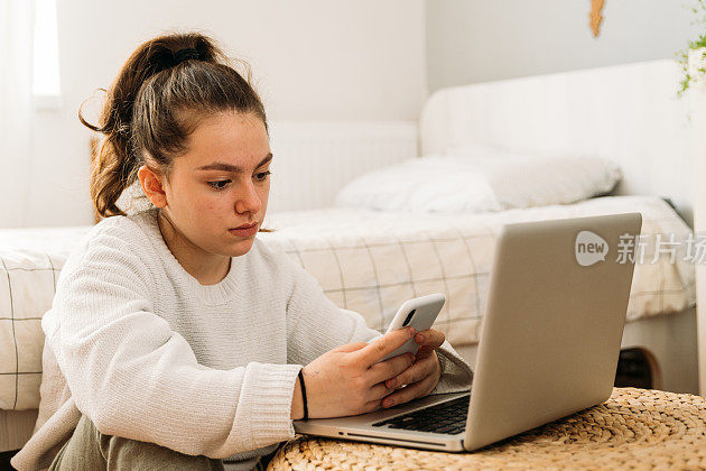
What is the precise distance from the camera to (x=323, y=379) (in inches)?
35.1

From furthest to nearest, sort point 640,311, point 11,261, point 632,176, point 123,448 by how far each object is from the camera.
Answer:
point 632,176
point 640,311
point 11,261
point 123,448

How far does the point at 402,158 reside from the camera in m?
3.08

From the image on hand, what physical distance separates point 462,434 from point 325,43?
2.37 m

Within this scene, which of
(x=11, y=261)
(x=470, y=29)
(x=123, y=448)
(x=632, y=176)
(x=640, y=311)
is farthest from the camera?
(x=470, y=29)

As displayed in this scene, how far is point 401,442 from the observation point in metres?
0.82

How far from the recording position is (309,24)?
117 inches

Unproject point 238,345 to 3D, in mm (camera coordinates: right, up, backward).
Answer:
(-135, -130, -1068)

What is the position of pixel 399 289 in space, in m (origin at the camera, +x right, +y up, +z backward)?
(0.08, -0.10, -1.62)

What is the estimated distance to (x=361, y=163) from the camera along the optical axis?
2994 mm

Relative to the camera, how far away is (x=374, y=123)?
9.97 feet

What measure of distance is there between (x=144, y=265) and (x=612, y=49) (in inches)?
70.6

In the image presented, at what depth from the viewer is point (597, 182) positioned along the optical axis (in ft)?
7.29

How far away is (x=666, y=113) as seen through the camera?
2.14 meters

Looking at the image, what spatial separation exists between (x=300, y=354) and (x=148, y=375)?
1.06 ft

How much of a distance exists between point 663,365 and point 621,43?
93 cm

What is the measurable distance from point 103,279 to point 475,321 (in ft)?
2.84

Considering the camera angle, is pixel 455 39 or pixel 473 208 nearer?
pixel 473 208

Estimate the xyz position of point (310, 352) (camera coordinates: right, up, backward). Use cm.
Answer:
(-5, -15, -115)

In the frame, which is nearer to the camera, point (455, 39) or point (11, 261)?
point (11, 261)

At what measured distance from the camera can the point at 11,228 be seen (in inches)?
96.8

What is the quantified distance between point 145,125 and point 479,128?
5.95 feet

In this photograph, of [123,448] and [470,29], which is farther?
[470,29]
